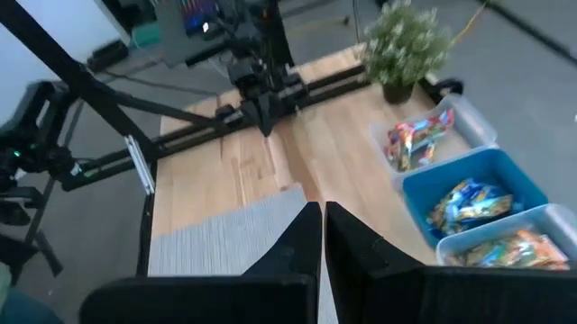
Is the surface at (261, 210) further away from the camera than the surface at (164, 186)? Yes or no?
no

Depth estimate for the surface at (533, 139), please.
The z-distance from the camera to the surface at (533, 139) is 1.420 m.

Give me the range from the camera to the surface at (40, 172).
The surface at (40, 172) lies at roughly 0.746 m from the camera.

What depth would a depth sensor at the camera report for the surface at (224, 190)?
Looking through the camera, the surface at (224, 190) is about 0.695 m away.

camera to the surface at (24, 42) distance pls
Seen from the camera, the surface at (24, 42) lies at a depth of 0.517 m.

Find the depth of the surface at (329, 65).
The z-distance from the camera to the surface at (329, 65) is 0.862 m.

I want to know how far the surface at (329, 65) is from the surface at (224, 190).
The estimated distance from the surface at (224, 190) to the surface at (329, 65) is 0.476 m.

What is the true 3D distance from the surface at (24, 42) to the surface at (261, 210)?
The surface at (24, 42) and the surface at (261, 210) sit about 0.532 m from each other.

